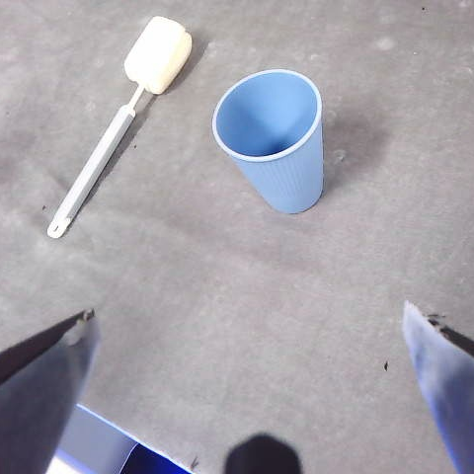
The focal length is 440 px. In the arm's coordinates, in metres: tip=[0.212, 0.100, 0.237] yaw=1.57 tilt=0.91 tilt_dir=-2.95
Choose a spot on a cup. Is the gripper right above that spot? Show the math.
Cup: at (269, 116)
Going straight down, the gripper lands at: (324, 421)
Error right in the image ≈ -0.022 m
Error up in the image ≈ 0.223 m
Image right, in the arm's axes = (cos(yaw), sin(yaw)) = (cos(1.57), sin(1.57)) = (0.001, 1.000)
Image up, in the arm's axes = (-sin(yaw), cos(yaw)) = (-1.000, 0.001)
Move = error right * image right + error up * image up = -0.022 * (0.001, 1.000) + 0.223 * (-1.000, 0.001) = (-0.223, -0.022) m
Goal = tip + move = (0.212, 0.100) + (-0.223, -0.022) = (-0.011, 0.078) m
Length of the move = sqrt((-0.223)^2 + (-0.022)^2) = 0.224 m
Lined up (within 0.02 m)? 0.224 >= 0.02, so no
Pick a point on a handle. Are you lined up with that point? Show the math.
Handle: at (125, 114)
Going straight down, the gripper lands at: (324, 421)
Error right in the image ≈ -0.194 m
Error up in the image ≈ 0.316 m
Image right, in the arm's axes = (cos(yaw), sin(yaw)) = (cos(1.57), sin(1.57)) = (0.001, 1.000)
Image up, in the arm's axes = (-sin(yaw), cos(yaw)) = (-1.000, 0.001)
Move = error right * image right + error up * image up = -0.194 * (0.001, 1.000) + 0.316 * (-1.000, 0.001) = (-0.316, -0.194) m
Goal = tip + move = (0.212, 0.100) + (-0.316, -0.194) = (-0.104, -0.094) m
Length of the move = sqrt((-0.316)^2 + (-0.194)^2) = 0.371 m
Lined up (within 0.02 m)? 0.371 >= 0.02, so no
